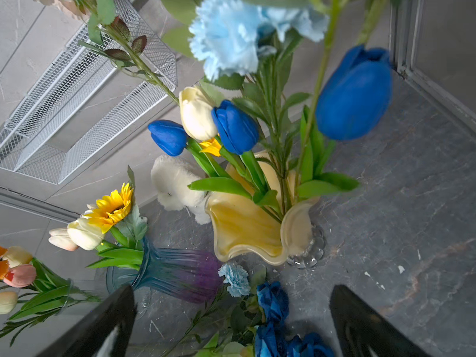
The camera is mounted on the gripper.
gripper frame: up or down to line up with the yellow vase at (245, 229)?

down

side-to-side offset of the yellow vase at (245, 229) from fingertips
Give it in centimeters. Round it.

right 1

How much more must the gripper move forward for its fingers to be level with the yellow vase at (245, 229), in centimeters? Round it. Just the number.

16

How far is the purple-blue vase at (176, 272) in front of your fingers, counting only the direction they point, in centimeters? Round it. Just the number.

20

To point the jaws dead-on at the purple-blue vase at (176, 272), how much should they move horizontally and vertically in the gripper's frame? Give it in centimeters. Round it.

left 11, down 22

